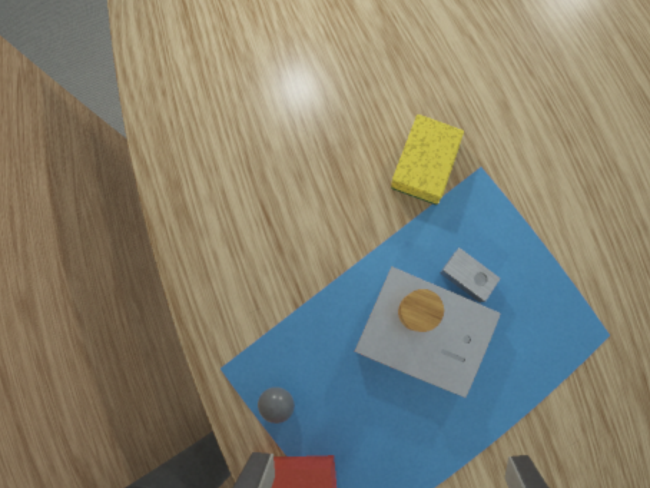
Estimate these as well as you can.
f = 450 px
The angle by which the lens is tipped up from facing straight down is 12 degrees.
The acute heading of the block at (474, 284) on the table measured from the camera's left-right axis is 37 degrees.
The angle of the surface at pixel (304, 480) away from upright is 90 degrees.
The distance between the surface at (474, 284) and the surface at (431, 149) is 16.7 cm.
